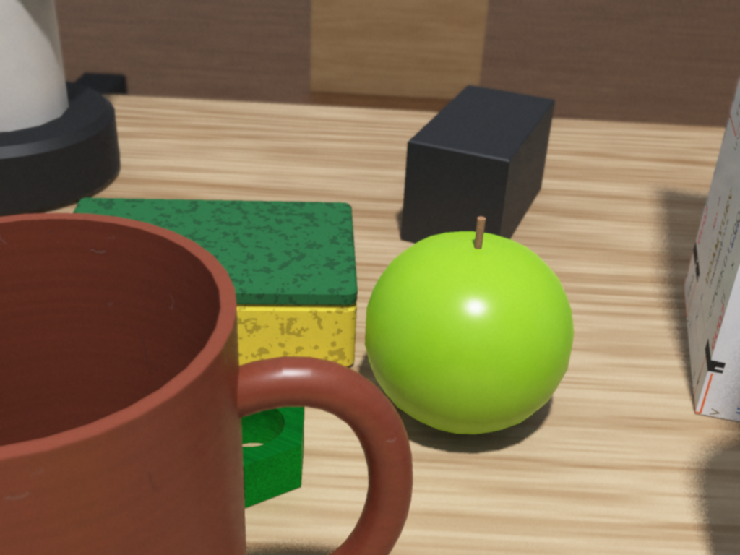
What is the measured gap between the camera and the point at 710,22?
3555mm

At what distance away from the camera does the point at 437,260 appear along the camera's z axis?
0.27 meters

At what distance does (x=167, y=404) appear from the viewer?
0.14 m

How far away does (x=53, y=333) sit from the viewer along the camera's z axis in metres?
0.21

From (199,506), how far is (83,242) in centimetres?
6.9

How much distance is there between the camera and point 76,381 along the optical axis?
21.4cm

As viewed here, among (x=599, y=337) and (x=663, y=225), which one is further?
(x=663, y=225)

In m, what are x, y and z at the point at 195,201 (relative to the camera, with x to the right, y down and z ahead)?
(-0.071, -0.031, 0.358)

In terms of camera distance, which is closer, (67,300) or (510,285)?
(67,300)

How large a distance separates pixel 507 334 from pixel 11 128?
0.895 feet

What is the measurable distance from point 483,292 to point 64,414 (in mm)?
121

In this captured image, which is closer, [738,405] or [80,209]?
[738,405]

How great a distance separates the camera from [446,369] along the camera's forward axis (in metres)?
0.26

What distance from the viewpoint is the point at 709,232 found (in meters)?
0.34

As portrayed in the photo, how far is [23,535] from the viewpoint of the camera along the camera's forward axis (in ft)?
0.44

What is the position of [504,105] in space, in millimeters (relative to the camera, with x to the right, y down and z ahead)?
(65, -84, 427)

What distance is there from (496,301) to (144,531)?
0.14 metres

